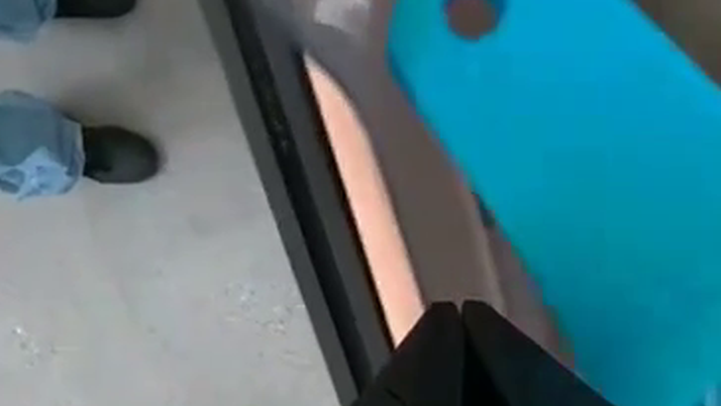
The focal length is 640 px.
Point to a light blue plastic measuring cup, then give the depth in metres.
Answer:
[682, 238], 0.087 metres

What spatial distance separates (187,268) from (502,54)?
3.601ft

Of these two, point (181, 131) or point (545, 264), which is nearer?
point (545, 264)

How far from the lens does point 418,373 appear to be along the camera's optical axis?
7.6cm

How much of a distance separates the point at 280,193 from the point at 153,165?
96.6 cm

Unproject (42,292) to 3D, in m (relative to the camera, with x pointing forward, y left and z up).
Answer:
(1.222, 0.594, -0.168)

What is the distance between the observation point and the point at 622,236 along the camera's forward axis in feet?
0.29

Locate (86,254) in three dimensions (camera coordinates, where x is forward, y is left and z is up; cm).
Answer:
(117.6, 49.3, -9.4)

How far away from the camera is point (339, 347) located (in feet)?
0.59

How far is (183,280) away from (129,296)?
117 mm

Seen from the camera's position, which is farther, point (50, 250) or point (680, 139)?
point (50, 250)

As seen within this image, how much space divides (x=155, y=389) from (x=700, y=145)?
1.27 m

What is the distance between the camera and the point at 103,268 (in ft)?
3.85

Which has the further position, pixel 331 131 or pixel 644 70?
pixel 331 131

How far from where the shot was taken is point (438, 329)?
0.09m

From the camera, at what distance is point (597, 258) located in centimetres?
9.1

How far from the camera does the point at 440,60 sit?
0.317 feet

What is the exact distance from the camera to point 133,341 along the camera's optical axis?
120.5 cm
